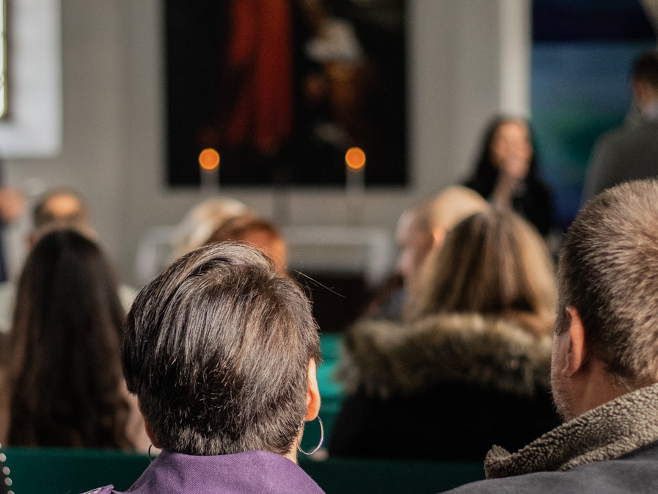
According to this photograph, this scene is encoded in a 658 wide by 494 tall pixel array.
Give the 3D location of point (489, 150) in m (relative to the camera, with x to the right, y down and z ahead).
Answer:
(0.80, -0.48, 7.34)

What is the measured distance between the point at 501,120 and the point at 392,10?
4005mm

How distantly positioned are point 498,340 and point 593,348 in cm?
148

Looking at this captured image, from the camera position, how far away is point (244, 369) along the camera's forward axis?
1501 mm

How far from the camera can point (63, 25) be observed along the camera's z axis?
11.4 m

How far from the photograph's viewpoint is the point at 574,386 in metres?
1.53

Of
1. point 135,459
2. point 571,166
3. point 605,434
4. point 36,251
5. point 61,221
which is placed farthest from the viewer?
point 571,166

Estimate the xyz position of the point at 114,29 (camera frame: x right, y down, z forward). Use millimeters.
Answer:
(-1682, -1702, 11417)

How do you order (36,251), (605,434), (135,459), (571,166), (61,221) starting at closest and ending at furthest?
(605,434) → (135,459) → (36,251) → (61,221) → (571,166)

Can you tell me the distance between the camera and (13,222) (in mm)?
9157

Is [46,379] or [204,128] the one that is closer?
[46,379]

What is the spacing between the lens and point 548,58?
9837 millimetres

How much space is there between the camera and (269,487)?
4.83 feet

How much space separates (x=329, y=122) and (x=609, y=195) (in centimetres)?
975

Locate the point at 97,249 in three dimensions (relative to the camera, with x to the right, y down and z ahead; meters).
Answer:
(-0.54, 0.01, 3.37)

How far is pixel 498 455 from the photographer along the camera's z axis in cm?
151

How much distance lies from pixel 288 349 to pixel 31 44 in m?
10.5

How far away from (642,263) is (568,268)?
3.3 inches

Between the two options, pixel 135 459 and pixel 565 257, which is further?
pixel 135 459

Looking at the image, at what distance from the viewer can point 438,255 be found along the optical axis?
3368 millimetres

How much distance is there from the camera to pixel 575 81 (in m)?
9.80

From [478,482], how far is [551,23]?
8.89 meters
